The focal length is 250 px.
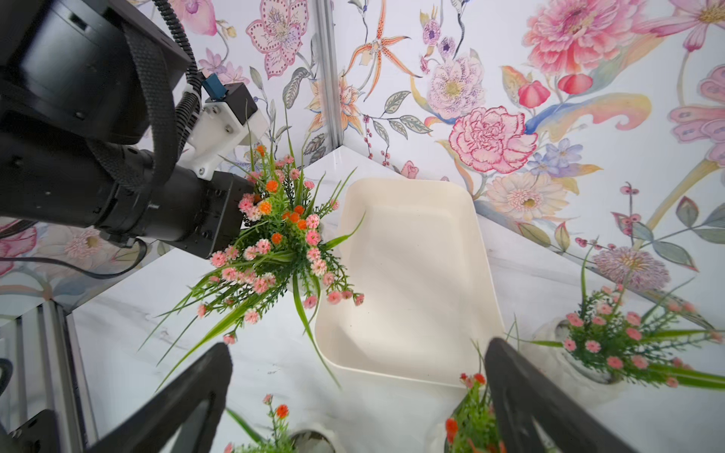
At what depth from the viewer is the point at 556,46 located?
0.365m

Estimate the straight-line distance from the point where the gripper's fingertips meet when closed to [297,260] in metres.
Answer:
0.121

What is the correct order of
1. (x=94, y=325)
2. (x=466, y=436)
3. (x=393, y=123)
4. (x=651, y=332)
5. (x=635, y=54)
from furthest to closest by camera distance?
(x=393, y=123), (x=94, y=325), (x=635, y=54), (x=651, y=332), (x=466, y=436)

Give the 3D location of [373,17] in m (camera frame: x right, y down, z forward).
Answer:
(0.043, -0.401, 0.544)

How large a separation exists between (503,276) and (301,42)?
650 mm

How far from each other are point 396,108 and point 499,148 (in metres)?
0.252

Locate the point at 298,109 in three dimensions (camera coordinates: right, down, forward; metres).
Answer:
(-0.148, -0.271, 0.683)

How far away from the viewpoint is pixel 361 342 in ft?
1.331

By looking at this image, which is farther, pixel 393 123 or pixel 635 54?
pixel 393 123

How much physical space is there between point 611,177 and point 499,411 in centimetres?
47.5

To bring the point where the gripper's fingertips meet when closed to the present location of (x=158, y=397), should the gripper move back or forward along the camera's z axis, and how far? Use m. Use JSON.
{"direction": "back", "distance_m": 0.026}

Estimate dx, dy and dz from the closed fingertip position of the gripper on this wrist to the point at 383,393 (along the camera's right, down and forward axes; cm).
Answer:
(4.1, 18.2, 26.3)

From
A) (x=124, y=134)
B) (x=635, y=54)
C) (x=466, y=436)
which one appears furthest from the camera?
(x=635, y=54)

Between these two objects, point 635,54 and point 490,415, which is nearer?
point 490,415

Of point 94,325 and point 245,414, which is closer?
point 245,414

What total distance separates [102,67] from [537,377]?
0.194 metres

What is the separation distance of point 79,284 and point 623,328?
2.806 ft

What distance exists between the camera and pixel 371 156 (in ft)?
2.530

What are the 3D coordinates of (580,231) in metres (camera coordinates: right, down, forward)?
(0.411, 0.025, 0.457)

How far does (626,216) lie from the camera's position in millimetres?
401

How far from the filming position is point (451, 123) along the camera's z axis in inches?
21.10

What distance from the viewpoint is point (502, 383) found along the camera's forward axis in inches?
3.40

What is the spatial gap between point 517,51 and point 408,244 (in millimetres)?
354

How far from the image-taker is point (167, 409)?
2.59 inches

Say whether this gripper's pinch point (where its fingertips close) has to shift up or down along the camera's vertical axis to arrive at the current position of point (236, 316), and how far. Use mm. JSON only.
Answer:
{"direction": "down", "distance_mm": 22}

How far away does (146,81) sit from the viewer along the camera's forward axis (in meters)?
0.112

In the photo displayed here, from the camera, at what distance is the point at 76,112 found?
11.0 cm
